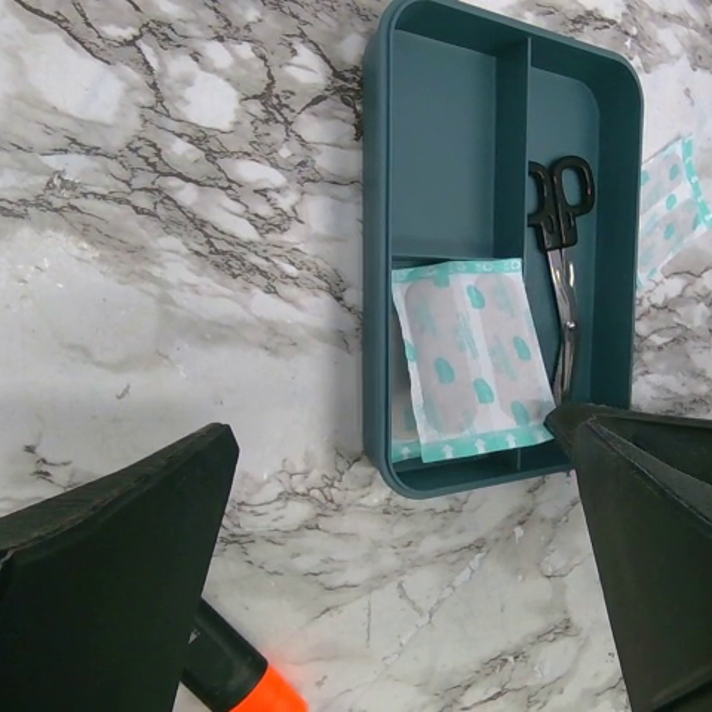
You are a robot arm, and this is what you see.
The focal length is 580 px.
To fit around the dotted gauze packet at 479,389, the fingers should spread 6.2 cm.
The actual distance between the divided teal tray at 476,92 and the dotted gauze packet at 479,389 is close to 14.8 cm.
